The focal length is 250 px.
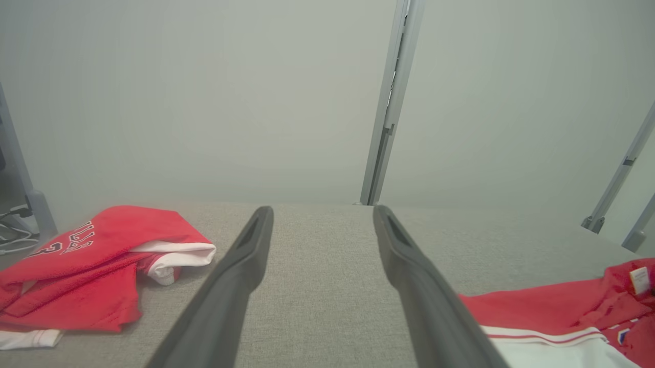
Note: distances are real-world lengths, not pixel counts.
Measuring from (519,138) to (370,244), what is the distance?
29.99 inches

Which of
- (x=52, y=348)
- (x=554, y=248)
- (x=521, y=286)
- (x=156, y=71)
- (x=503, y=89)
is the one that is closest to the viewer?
(x=52, y=348)

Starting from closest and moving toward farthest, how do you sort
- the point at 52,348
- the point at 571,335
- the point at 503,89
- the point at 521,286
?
the point at 52,348
the point at 571,335
the point at 521,286
the point at 503,89

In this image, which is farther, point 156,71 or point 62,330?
point 156,71

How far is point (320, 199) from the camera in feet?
2.708

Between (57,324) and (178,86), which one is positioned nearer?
(57,324)

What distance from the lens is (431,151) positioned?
2.697 ft

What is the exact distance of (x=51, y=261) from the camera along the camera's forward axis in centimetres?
21.9

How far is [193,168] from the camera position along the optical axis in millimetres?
723

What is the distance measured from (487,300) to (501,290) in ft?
0.139

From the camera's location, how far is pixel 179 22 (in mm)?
587

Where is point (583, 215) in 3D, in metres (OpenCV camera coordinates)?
(1.007, 0.142, 0.958)

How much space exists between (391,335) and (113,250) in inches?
10.99

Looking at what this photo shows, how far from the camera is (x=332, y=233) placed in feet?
1.290

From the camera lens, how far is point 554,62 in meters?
0.739

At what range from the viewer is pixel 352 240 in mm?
381

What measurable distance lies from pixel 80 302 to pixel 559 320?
1.544ft

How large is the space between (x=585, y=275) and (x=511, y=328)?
237mm

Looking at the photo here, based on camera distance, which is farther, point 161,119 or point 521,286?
point 161,119

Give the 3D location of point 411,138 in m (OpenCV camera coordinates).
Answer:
(0.265, -0.128, 0.800)

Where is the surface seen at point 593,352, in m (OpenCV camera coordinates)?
(0.242, 0.158, 0.212)

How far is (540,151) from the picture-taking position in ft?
2.778

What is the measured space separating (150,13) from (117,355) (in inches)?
27.25
